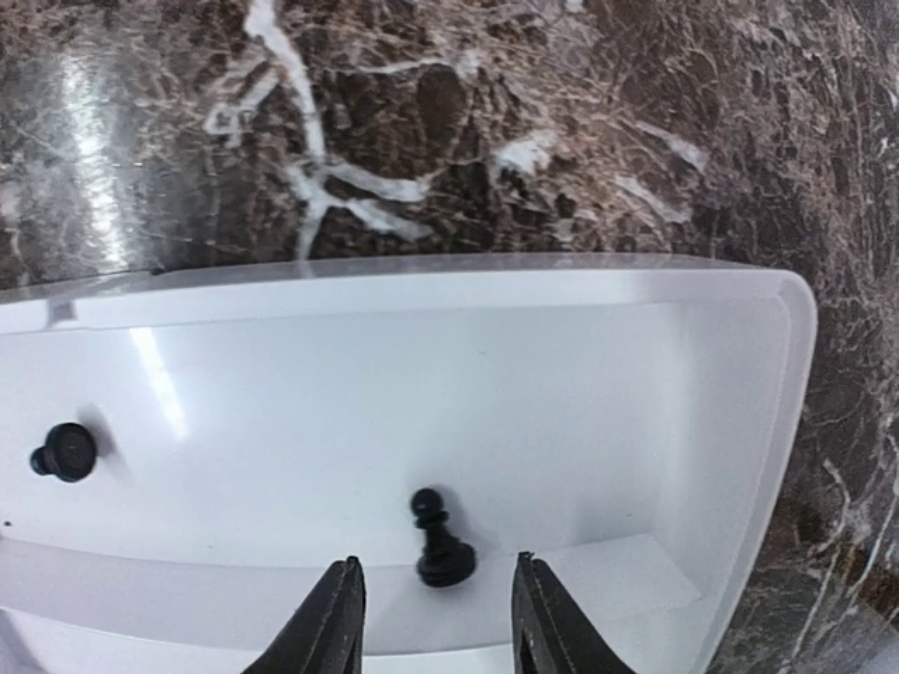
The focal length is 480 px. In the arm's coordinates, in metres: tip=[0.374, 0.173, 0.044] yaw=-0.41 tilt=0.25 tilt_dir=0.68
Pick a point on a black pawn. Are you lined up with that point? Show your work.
Black pawn: at (441, 541)
Where the gripper would land: (428, 529)
Offset right in the picture: about 0.003 m
Offset up in the picture: about -0.003 m
Picture right, in the arm's axes = (cos(yaw), sin(yaw)) = (cos(-0.41), sin(-0.41)) = (0.917, -0.399)
Picture up, in the arm's axes = (-sin(yaw), cos(yaw)) = (0.399, 0.917)
Move = offset right * picture right + offset up * picture up = 0.003 * (0.917, -0.399) + (-0.003) * (0.399, 0.917) = (0.002, -0.004) m
Target = tip + move = (0.374, 0.173) + (0.002, -0.004) = (0.376, 0.169) m
Distance to move = sqrt(0.002^2 + (-0.004)^2) = 0.004 m
Lined up (within 0.02 m)? 0.004 < 0.02, so yes
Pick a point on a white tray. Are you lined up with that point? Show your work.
White tray: at (732, 421)
Where the gripper would land: (428, 529)
Offset right in the picture: about 0.067 m
Offset up in the picture: about 0.032 m
Picture right, in the arm's axes = (cos(yaw), sin(yaw)) = (cos(-0.41), sin(-0.41)) = (0.917, -0.399)
Picture up, in the arm's axes = (-sin(yaw), cos(yaw)) = (0.399, 0.917)
Move = offset right * picture right + offset up * picture up = 0.067 * (0.917, -0.399) + 0.032 * (0.399, 0.917) = (0.074, 0.003) m
Target = tip + move = (0.374, 0.173) + (0.074, 0.003) = (0.448, 0.176) m
Distance to move = sqrt(0.074^2 + 0.003^2) = 0.074 m
Lined up (within 0.02 m)? 0.074 >= 0.02, so no
